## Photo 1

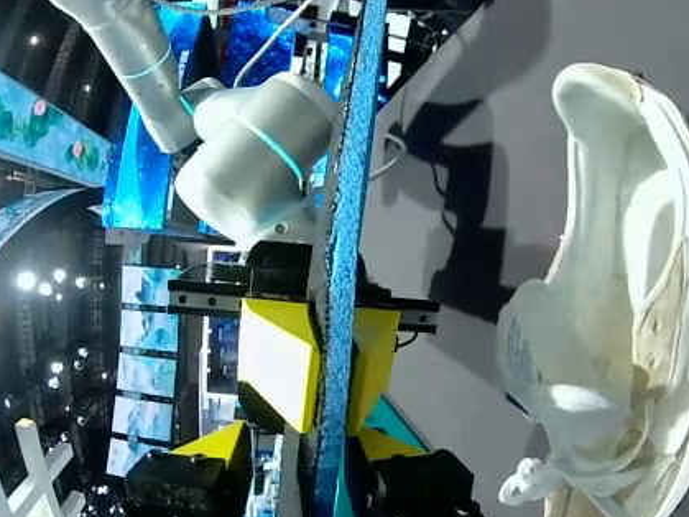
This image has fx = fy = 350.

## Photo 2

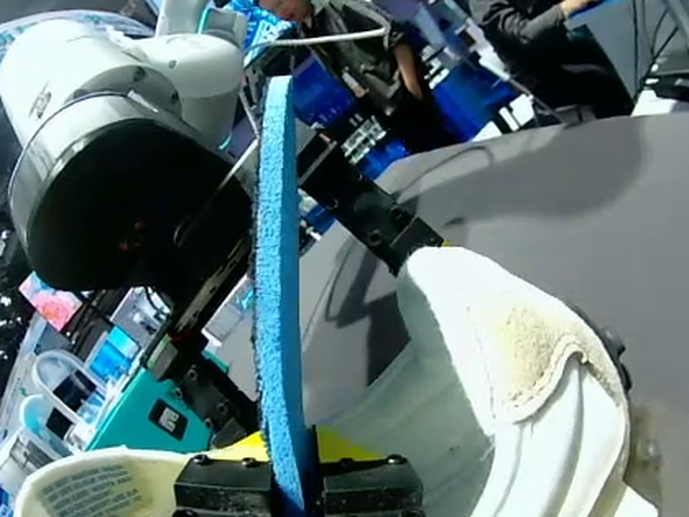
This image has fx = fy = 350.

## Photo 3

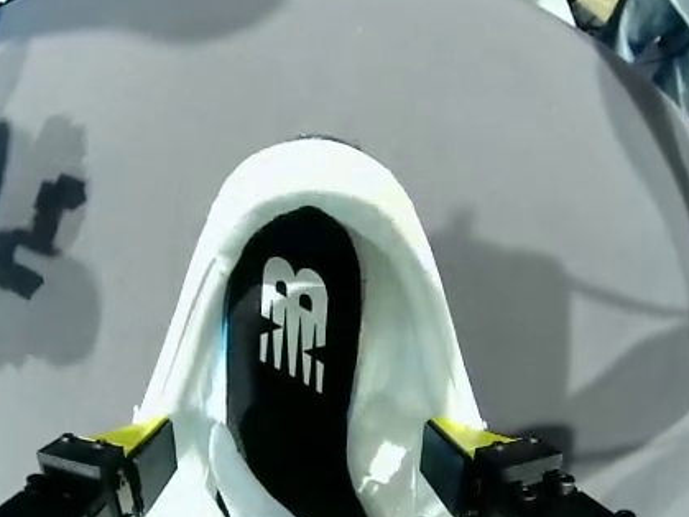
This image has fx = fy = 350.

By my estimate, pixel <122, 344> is 17 cm from the camera.
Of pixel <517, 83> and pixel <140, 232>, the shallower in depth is pixel <140, 232>.
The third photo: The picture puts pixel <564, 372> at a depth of 20 cm.
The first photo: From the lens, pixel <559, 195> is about 26 cm away.
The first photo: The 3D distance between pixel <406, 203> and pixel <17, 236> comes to 504 cm.
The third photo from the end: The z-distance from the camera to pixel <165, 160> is 204 cm.
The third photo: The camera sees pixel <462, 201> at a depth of 20 cm.
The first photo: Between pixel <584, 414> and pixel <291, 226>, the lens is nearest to pixel <584, 414>.
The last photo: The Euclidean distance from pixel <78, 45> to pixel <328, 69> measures 22 cm.
